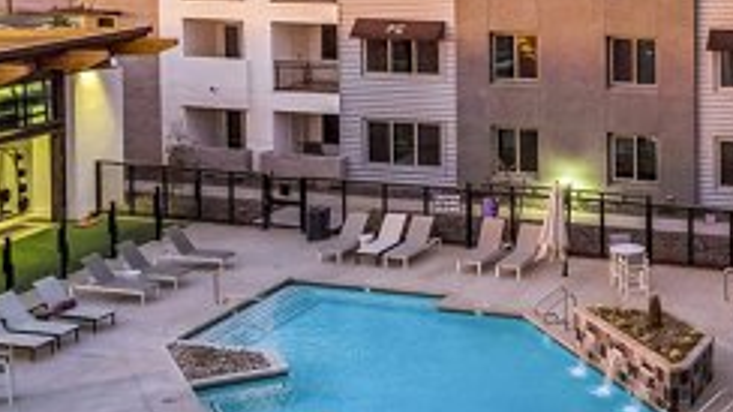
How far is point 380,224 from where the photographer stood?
106 feet

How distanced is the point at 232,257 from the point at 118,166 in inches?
232

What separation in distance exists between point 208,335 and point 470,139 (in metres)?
14.0

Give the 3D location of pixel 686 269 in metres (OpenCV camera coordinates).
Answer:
(6.30, 1.24, 29.66)

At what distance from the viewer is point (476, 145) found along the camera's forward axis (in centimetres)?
3793

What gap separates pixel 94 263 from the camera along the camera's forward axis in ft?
91.8

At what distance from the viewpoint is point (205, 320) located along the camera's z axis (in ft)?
86.0

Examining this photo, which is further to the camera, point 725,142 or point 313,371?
point 725,142

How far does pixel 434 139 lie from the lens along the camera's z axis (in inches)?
1522

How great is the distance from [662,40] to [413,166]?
23.5ft

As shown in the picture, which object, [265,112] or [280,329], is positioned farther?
[265,112]

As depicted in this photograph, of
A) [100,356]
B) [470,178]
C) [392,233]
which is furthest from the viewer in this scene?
[470,178]

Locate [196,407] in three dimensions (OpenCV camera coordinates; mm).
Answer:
(-2377, 2819, 21151)

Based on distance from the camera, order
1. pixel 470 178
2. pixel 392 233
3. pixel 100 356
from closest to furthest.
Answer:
1. pixel 100 356
2. pixel 392 233
3. pixel 470 178

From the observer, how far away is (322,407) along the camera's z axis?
22100 mm

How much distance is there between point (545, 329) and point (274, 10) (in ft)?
55.7

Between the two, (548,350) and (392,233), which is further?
(392,233)

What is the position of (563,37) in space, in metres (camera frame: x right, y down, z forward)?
(4.73, -4.03, 36.63)

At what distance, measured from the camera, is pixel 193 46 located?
41.6 metres

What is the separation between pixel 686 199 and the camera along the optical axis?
117 ft

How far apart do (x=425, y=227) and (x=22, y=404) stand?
12.1 meters

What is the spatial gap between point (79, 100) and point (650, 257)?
13.5 m

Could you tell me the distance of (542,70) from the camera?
36.9 meters
